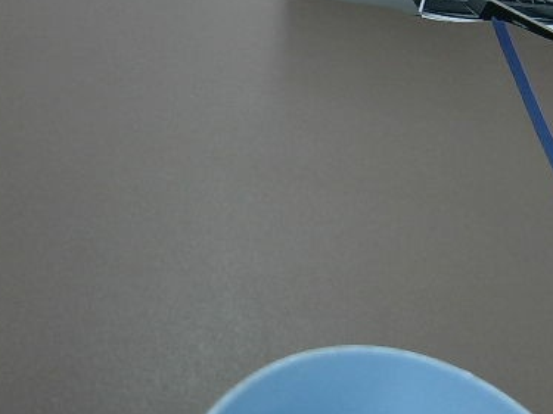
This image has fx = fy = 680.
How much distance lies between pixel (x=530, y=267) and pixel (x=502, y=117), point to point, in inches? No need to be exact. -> Roughly 5 inches
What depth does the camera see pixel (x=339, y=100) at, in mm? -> Roughly 393 millimeters
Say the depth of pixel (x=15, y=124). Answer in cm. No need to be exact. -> Roughly 32 centimeters
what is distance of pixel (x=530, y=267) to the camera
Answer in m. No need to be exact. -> Roughly 0.30 meters
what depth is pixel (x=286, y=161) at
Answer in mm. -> Roughly 336 millimeters
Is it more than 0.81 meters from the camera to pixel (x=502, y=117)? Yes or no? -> No
